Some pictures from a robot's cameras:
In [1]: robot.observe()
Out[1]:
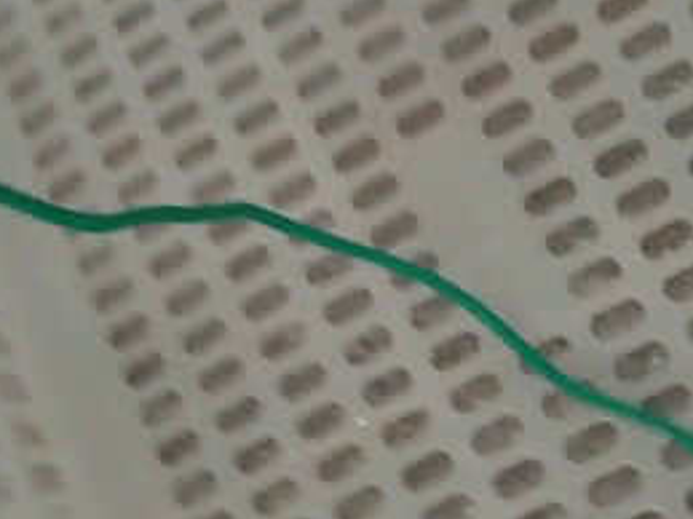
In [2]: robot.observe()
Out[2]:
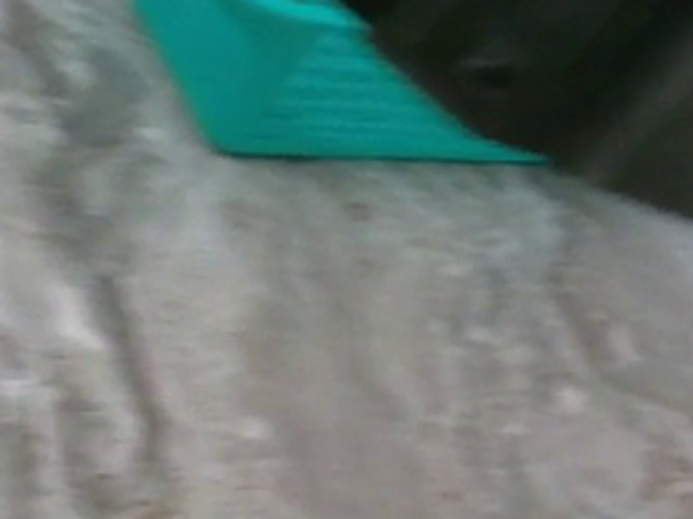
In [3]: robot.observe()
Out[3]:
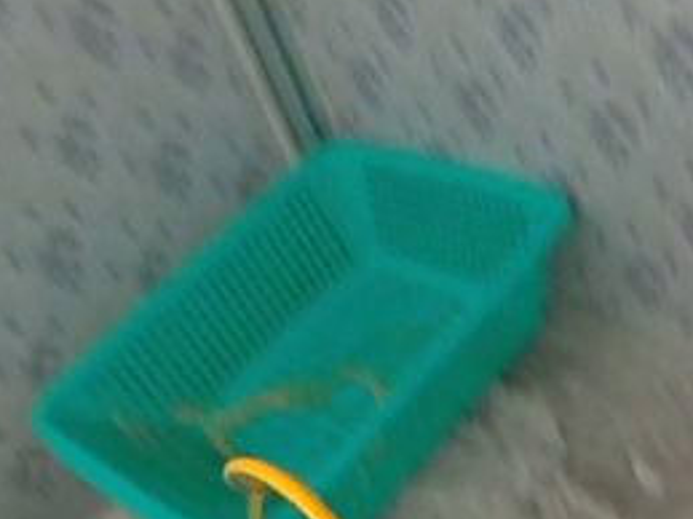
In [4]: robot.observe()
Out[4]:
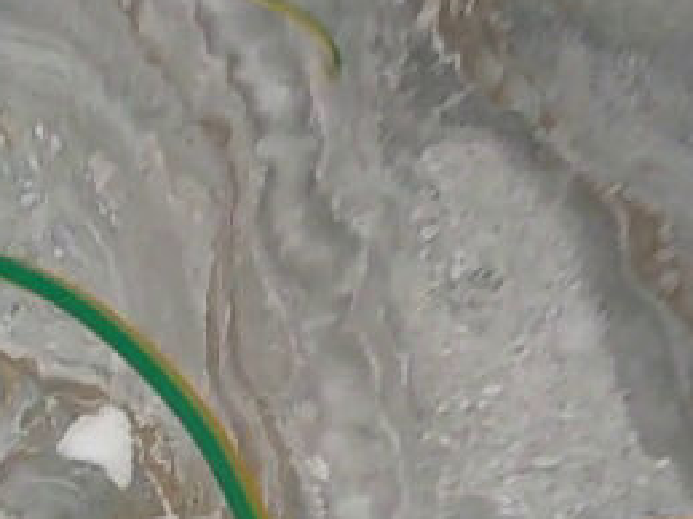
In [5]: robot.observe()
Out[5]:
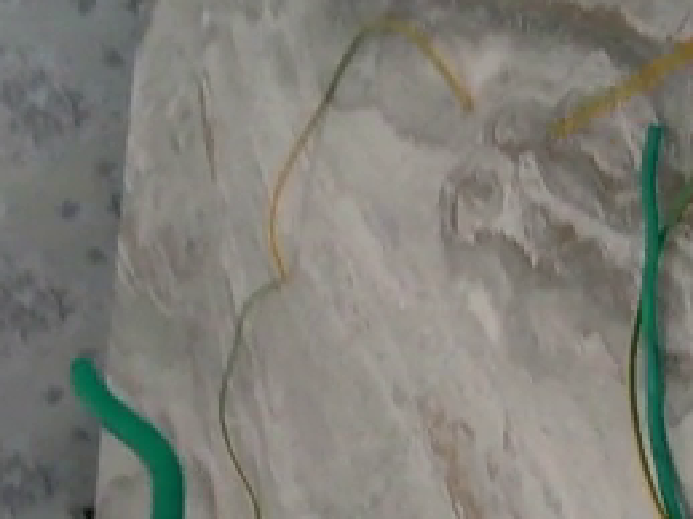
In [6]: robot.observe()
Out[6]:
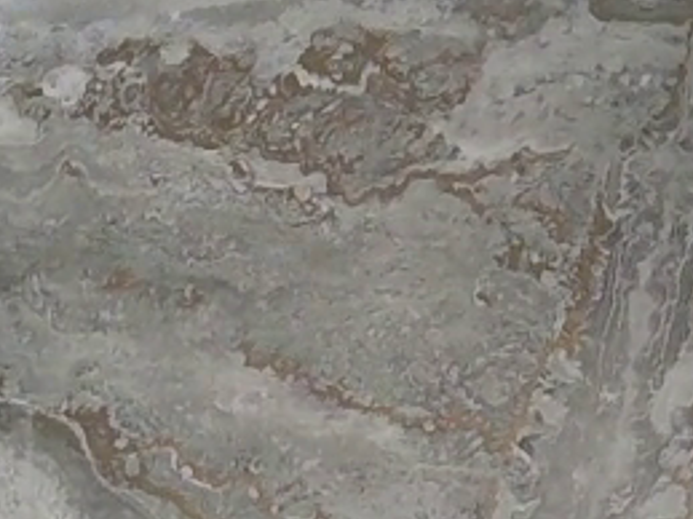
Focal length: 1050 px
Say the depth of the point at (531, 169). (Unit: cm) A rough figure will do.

23

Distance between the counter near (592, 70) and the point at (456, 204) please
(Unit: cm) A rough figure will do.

4

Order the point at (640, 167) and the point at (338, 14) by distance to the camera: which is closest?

point at (640, 167)

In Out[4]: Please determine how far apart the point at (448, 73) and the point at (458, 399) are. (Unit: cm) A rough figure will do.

9

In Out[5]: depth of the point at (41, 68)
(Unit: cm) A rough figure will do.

58

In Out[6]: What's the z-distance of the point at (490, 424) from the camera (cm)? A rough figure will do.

22

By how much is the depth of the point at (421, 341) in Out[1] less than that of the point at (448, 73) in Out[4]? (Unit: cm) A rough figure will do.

8

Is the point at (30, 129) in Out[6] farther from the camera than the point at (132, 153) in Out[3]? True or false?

false

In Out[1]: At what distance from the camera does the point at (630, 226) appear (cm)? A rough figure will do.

21

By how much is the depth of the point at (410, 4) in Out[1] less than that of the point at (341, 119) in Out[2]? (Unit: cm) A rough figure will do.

29

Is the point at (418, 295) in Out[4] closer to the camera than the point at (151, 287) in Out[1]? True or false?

false

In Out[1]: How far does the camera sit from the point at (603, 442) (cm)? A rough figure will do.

20

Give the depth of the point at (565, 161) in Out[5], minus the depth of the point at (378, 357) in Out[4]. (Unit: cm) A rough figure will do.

-4

